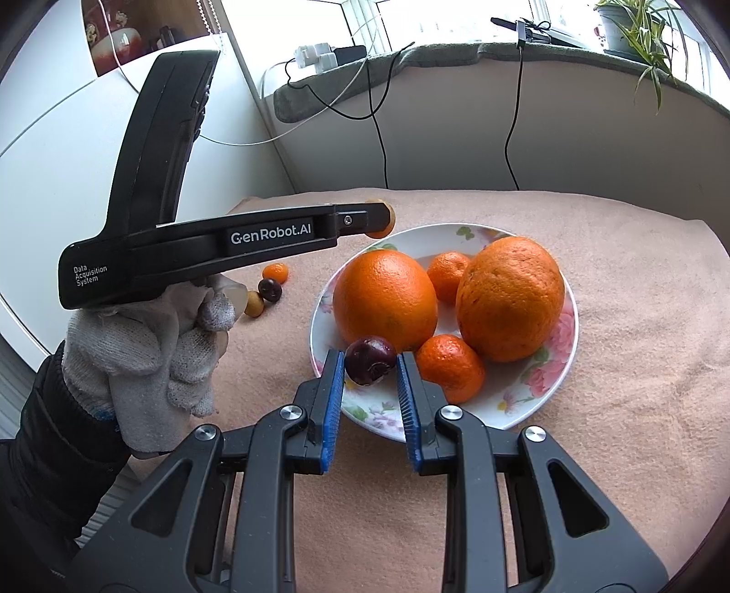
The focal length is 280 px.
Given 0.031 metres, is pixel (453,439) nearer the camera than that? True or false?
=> False
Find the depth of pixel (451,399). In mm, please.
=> 132 millimetres
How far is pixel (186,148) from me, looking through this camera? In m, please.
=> 0.082 metres
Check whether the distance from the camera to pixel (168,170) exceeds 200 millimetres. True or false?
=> False
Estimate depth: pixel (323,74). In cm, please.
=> 40.4 centimetres
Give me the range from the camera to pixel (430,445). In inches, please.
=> 2.7 inches
